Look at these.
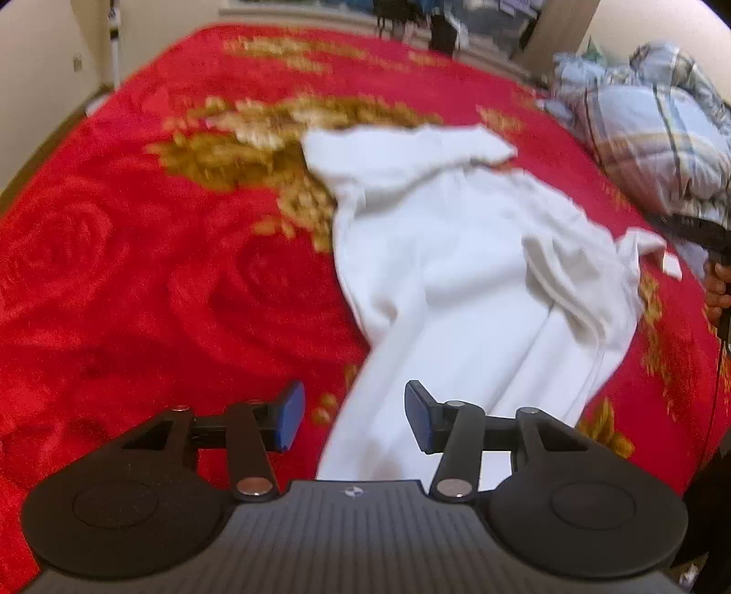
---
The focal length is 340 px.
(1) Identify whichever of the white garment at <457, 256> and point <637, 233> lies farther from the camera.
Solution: point <637, 233>
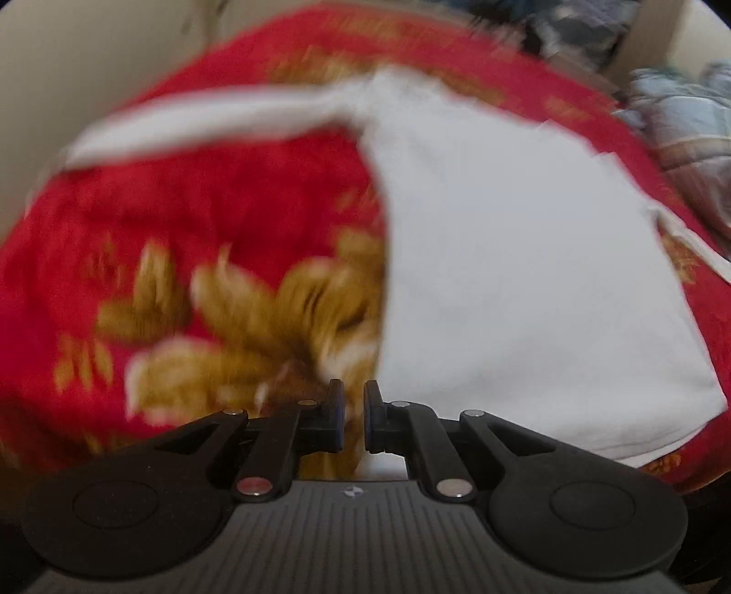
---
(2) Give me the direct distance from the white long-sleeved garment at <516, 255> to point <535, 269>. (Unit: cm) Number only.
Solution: 2.2
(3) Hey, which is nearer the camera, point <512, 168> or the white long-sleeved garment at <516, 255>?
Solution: white long-sleeved garment at <516, 255>
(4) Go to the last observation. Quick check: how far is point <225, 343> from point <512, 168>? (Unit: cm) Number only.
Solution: 35.8
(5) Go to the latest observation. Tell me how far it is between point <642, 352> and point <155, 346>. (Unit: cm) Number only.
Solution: 41.3
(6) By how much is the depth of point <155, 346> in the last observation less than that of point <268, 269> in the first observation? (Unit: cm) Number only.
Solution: 9.1
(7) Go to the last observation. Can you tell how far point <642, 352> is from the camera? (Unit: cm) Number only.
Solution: 24.6
